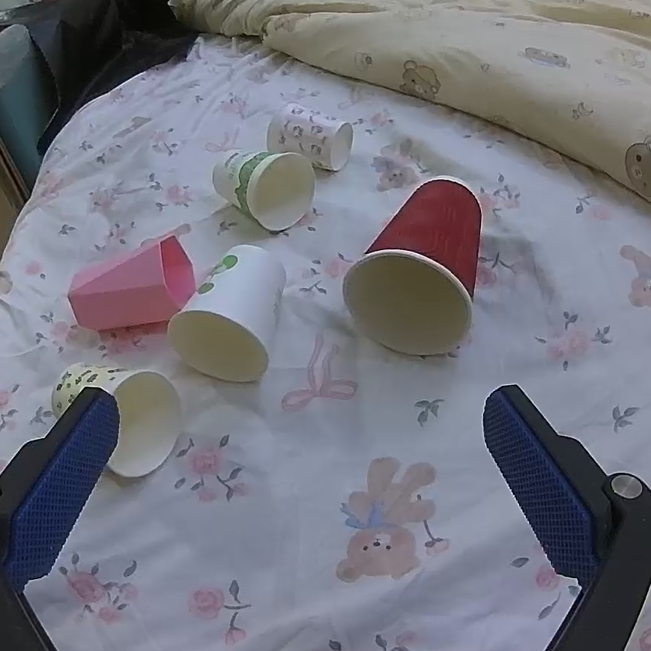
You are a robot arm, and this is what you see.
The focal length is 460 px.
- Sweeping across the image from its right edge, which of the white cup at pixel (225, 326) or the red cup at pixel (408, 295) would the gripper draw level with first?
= the red cup
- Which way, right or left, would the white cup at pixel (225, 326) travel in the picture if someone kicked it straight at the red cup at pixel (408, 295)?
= right
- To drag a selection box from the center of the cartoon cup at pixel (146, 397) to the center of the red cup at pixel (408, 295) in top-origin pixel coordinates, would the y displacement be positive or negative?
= negative
